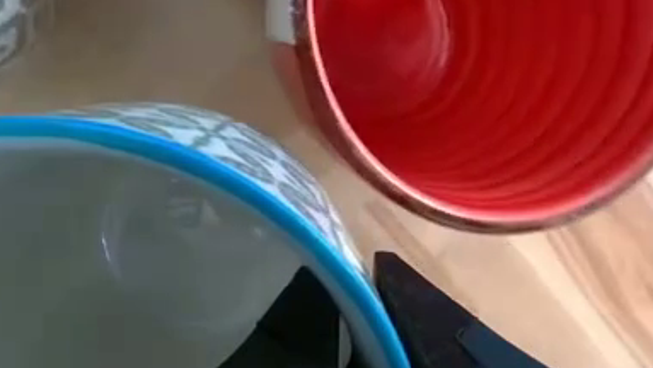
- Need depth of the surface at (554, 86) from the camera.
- It's about 14.7 centimetres away.
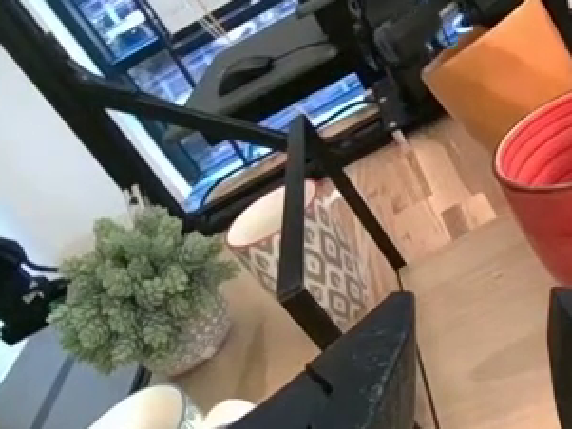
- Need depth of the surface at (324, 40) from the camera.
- It's about 115.4 centimetres away.
